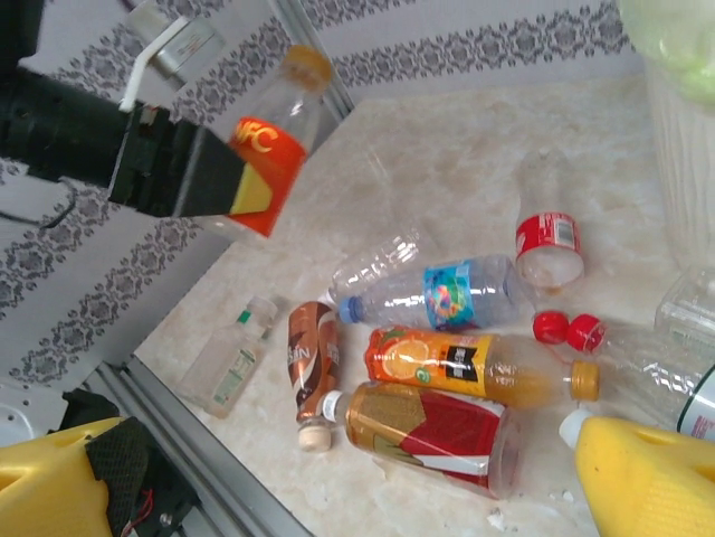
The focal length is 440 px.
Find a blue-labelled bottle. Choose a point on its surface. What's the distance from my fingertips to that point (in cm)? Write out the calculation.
Where the fingertips would meet: pixel (360, 439), depth ≈ 9.3 cm
Blue-labelled bottle: pixel (480, 291), depth ≈ 41.8 cm
Forward = object depth - fingertip depth = 41.8 - 9.3 = 32.5 cm
Right of the fingertips ≈ 11.6 cm
Down from the fingertips ≈ -1.8 cm
Total distance = √(forward² + right² + down²) = √(32.5² + 11.6² + (-1.8)²) = 34.6 cm
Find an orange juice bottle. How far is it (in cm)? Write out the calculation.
Location: (515, 371)
Edge pixels: (370, 342), (598, 388)
Span in the image = √((598 - 370)² + (388 - 342)²) = 233 px
Real span ≈ 19.9 cm
Depth = focal length × real span / span in the image = 440 × 19.9 / 233 = 37.6 cm
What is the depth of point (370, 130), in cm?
87.3
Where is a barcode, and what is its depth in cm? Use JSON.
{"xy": [564, 228], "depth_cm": 41.9}
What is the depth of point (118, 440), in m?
0.09
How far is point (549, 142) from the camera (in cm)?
59.6
